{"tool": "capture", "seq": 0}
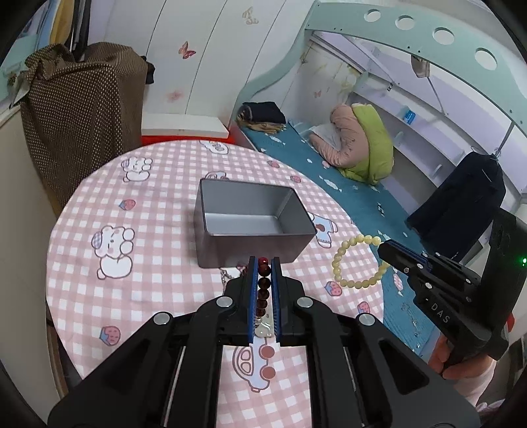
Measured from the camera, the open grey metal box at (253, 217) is 33 centimeters away.
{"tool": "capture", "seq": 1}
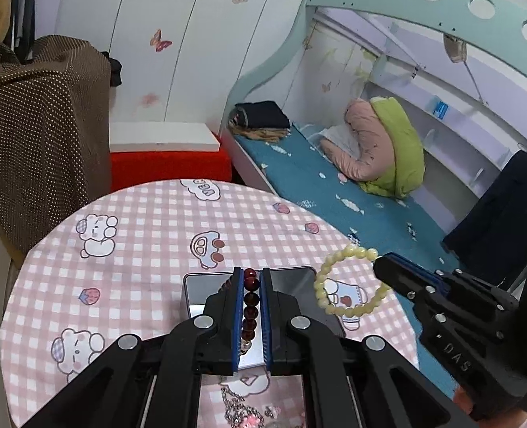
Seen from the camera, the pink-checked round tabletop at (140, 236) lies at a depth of 30 centimeters.
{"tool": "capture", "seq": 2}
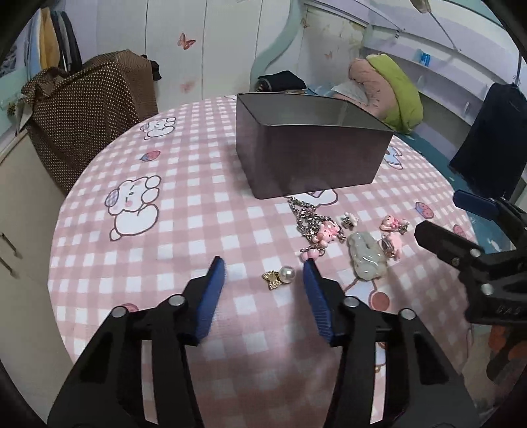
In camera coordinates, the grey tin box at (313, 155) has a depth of 15 centimeters.
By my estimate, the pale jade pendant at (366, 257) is 14 centimeters from the camera.
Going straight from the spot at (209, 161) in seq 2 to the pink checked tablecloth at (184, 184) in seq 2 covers 4 centimeters.
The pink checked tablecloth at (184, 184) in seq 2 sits 18 centimeters from the camera.
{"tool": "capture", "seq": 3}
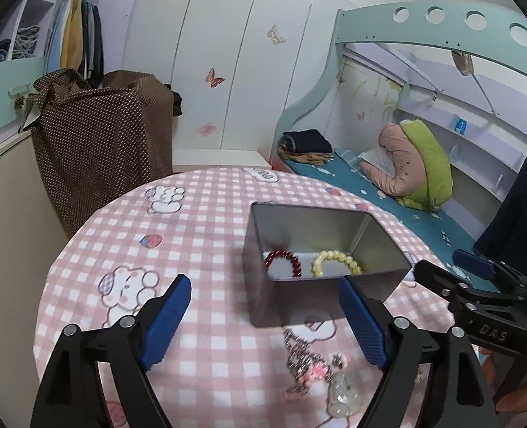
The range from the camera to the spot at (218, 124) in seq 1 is 150 centimeters.
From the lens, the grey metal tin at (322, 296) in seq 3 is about 15 centimeters away.
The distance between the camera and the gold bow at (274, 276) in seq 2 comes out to 13 centimeters.
